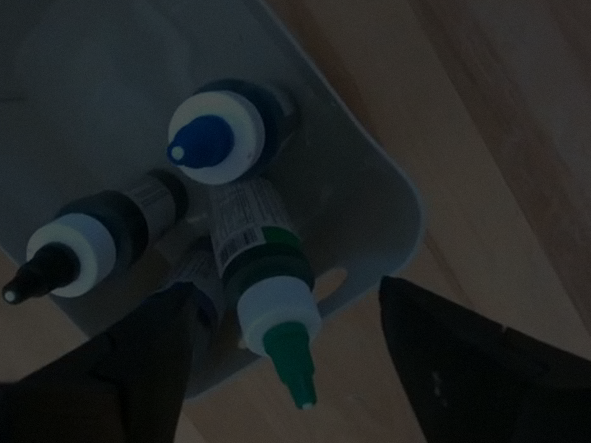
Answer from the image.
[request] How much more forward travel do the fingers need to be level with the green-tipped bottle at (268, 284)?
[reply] 1.3 cm
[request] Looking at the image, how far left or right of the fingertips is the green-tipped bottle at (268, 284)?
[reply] left by 0.4 cm
